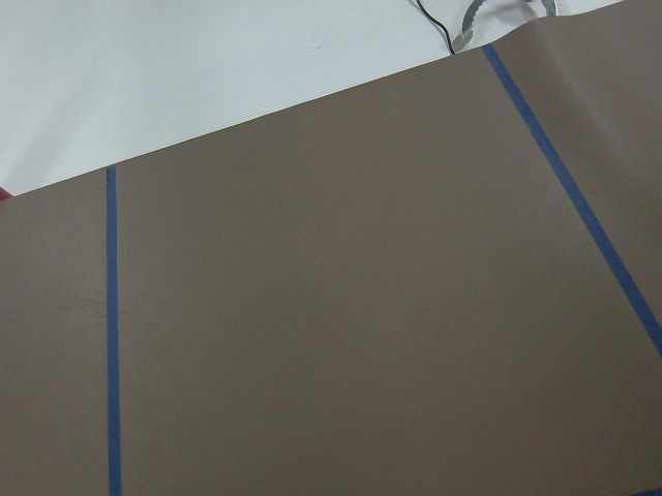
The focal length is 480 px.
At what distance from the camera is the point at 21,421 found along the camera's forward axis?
393 mm

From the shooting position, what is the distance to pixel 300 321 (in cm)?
38.4

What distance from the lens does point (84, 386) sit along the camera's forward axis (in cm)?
39.5

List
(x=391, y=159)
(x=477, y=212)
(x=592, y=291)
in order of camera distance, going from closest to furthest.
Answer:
(x=592, y=291) → (x=477, y=212) → (x=391, y=159)

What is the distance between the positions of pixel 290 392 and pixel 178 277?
0.148 m

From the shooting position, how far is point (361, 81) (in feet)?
2.068

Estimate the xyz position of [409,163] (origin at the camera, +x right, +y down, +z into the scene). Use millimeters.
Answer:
(70, -78, 432)

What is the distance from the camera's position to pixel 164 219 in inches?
18.00

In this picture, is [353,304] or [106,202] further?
[106,202]

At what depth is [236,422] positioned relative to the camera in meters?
0.359

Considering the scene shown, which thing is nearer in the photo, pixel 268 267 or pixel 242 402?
pixel 242 402

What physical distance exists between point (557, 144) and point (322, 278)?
23.1 cm

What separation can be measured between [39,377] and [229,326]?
171mm

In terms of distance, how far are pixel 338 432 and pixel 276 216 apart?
19.3 centimetres

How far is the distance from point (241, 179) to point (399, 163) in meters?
0.150

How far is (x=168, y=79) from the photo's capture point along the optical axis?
0.706 meters

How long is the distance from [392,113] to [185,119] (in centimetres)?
33.0

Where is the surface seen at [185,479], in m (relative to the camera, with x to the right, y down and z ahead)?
(-0.106, 0.166, 0.348)

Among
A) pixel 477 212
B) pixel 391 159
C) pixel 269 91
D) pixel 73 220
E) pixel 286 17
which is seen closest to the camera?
pixel 477 212

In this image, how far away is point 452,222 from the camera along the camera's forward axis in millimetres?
397

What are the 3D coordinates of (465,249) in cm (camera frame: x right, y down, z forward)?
(10.8, -0.1, 38.5)

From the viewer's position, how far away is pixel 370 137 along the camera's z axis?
453 millimetres

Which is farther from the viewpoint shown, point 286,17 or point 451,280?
point 286,17
